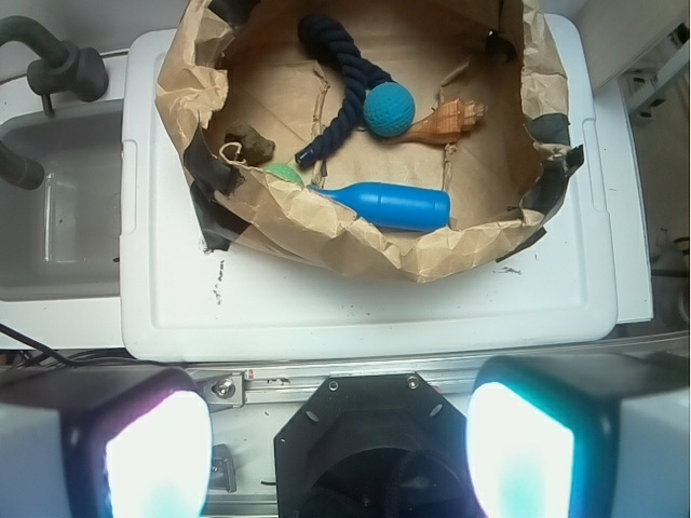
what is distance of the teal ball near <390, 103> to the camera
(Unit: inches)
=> 11.0 in.
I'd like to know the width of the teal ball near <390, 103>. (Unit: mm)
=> 40 mm.
